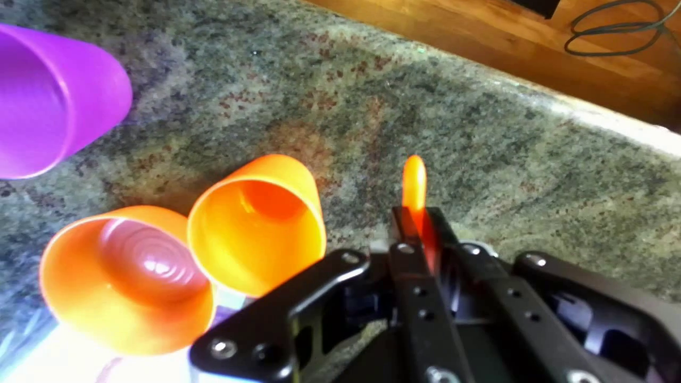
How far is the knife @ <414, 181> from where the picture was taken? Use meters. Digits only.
0.163
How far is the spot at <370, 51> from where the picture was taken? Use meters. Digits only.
0.261
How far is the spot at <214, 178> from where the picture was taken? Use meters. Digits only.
0.292
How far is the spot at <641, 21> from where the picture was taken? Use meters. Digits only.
1.091
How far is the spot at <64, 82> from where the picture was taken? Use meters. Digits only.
0.186
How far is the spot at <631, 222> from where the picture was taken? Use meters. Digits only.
0.309
